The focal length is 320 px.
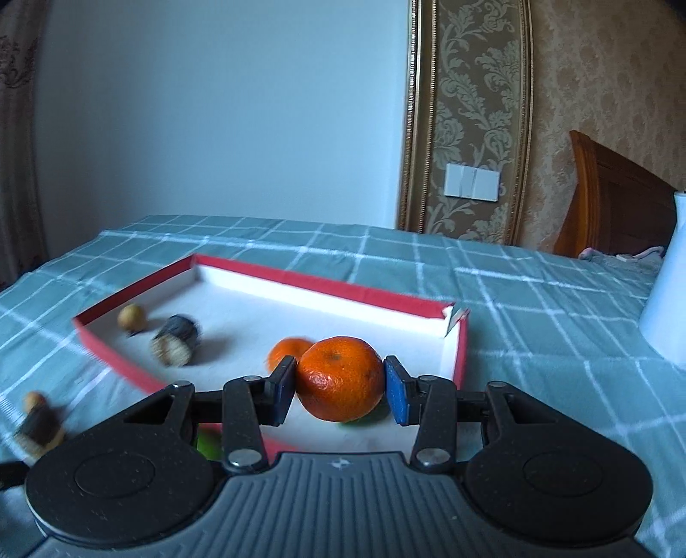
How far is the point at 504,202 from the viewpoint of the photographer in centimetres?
85.3

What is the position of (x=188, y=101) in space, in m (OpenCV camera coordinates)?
(-0.427, -0.519, 0.720)

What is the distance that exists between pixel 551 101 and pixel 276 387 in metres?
1.194

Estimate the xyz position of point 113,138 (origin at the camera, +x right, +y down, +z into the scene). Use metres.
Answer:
(-0.689, -0.447, 0.721)

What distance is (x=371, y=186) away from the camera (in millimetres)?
877

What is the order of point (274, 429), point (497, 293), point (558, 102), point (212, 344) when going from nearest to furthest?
1. point (274, 429)
2. point (212, 344)
3. point (497, 293)
4. point (558, 102)

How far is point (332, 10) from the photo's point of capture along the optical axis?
2.110 ft

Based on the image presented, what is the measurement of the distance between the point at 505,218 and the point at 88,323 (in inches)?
39.78

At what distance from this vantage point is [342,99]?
76.5cm

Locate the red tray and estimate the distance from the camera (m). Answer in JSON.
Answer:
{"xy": [274, 274], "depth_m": 0.349}

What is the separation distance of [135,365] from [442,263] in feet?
1.429

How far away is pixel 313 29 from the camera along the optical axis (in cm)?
66.8

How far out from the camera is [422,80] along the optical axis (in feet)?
2.249

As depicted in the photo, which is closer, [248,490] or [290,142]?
[248,490]

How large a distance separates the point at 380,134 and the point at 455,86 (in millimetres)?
256

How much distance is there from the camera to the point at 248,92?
73.4 cm

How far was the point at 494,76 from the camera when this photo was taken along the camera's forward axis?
69.5cm

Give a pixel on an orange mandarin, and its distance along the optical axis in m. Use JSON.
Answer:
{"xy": [340, 378], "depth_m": 0.124}

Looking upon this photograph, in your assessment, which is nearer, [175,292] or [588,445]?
[588,445]
